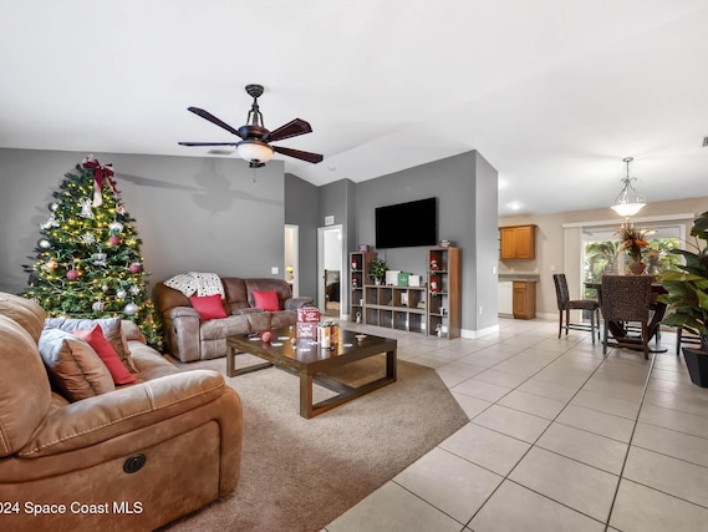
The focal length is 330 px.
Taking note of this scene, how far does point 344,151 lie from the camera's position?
545 centimetres

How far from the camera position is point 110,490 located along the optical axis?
1.23m

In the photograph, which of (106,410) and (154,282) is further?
(154,282)

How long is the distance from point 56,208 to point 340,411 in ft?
12.9

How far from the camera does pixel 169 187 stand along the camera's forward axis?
5057 mm

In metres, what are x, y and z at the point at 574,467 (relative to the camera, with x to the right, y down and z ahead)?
(1.19, 1.08, 1.70)

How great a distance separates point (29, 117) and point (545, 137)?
6033 mm

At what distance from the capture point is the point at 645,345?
3642 millimetres

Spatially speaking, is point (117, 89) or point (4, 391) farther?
point (117, 89)

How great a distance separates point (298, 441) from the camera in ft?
6.80

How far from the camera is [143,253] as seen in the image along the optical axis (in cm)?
486

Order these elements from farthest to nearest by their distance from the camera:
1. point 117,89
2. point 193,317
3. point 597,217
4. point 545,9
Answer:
point 597,217, point 193,317, point 117,89, point 545,9

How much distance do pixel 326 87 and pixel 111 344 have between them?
2.86 meters

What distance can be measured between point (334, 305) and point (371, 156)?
13.5 feet

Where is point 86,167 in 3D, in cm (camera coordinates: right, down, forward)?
(-310, -115, 404)

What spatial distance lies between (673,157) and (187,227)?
7.08 m

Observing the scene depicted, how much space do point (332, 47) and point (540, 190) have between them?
489 cm

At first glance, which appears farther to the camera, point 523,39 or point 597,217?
point 597,217

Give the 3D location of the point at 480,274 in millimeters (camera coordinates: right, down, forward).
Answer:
(1988, 133, 5013)

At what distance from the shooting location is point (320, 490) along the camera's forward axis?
5.28ft

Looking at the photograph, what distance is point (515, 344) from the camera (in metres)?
4.51

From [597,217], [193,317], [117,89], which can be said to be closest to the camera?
[117,89]

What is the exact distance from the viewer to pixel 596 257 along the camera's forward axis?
654 centimetres
